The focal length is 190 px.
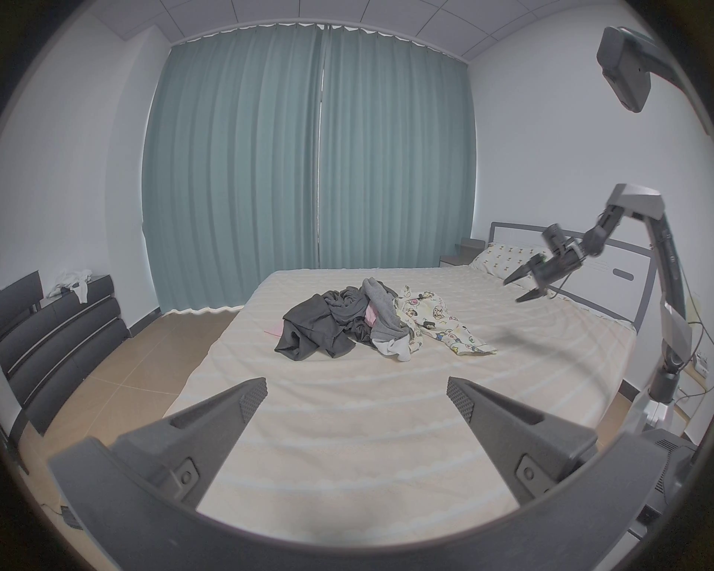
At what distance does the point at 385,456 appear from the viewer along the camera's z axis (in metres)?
0.24

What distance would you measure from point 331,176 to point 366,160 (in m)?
0.34

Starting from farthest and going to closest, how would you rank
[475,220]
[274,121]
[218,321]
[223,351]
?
[475,220] → [218,321] → [274,121] → [223,351]

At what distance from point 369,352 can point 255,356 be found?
0.31 meters

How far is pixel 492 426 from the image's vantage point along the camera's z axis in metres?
0.06

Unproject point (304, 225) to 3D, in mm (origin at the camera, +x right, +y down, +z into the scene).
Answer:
(-419, -497, 1517)

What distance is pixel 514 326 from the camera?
60.6 centimetres

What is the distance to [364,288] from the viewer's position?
62.0cm

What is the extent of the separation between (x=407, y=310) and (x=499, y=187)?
1789 mm

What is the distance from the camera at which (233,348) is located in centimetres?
49.5

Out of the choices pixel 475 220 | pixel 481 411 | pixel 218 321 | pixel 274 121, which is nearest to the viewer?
pixel 481 411

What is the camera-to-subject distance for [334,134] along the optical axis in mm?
1338

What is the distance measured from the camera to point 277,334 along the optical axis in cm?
58.7

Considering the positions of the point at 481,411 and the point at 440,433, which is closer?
the point at 481,411

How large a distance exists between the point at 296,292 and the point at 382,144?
4.804 feet

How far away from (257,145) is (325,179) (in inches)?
25.07

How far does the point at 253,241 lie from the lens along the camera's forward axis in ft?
4.82

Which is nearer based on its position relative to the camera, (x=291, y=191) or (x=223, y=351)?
(x=223, y=351)

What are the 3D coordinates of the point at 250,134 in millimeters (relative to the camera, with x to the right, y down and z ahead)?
(-844, -1218, 1181)

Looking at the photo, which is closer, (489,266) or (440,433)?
(440,433)

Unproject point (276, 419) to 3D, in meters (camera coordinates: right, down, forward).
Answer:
(-0.148, 0.250, 0.299)

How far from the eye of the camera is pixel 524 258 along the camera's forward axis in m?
1.17

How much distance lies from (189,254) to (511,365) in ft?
7.14
